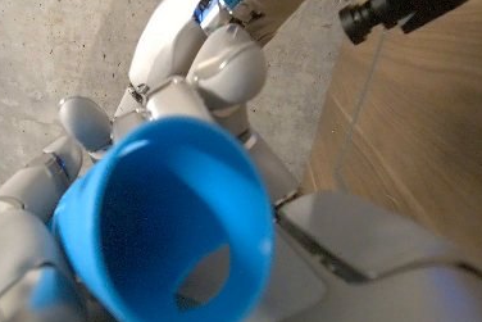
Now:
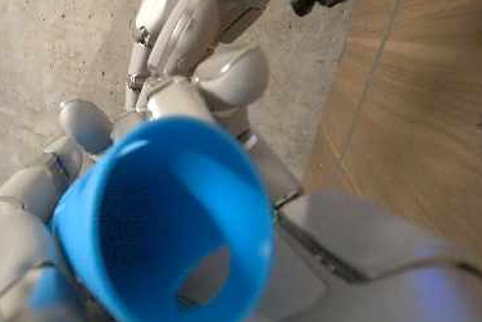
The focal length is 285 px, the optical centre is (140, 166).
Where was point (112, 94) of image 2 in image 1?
[114, 76]
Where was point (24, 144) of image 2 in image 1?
[29, 134]
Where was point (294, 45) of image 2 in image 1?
[299, 11]
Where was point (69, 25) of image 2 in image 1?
[67, 8]
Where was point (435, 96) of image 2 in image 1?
[459, 41]
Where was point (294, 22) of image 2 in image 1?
out of view
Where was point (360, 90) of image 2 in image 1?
[373, 49]
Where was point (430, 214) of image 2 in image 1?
[458, 160]
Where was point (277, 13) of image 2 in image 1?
out of view
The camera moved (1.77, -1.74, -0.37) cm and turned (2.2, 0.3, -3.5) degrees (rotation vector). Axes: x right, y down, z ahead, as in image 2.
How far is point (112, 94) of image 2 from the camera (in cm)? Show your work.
Match in image 1: (114, 76)
Lens distortion: small, but non-square pixels can throw off triangulation
Estimated depth ≈ 86.0 cm
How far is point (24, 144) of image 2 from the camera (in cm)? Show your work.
Match in image 1: (29, 134)
Lens distortion: small
Without the rotation = (29, 134) rotated by (-2.2, -0.3, 3.5) degrees = (30, 138)
Disparity in x = 30 - 24 = 6 px, too small to triangulate
Estimated depth ≈ 106.0 cm
